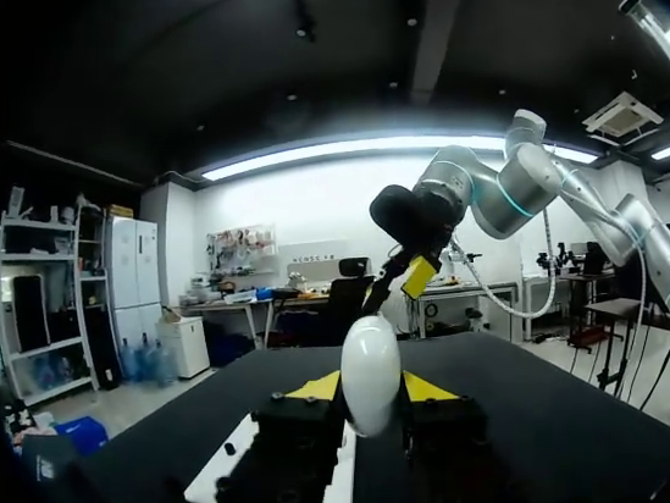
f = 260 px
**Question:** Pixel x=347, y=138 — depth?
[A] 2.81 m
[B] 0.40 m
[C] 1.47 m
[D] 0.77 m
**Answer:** A

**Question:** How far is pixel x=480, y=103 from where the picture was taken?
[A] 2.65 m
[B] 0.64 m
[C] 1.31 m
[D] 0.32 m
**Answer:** A

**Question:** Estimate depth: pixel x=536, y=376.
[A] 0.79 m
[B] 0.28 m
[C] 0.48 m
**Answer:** B

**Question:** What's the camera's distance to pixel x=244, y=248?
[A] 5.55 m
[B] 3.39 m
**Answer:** B

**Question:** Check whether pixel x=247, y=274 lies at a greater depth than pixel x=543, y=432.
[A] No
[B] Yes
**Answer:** B

